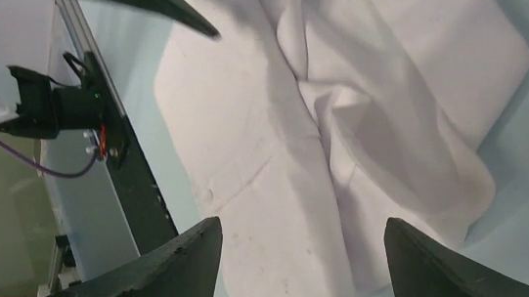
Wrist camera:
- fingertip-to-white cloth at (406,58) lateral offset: right 5 cm
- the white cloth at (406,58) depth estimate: 20 cm
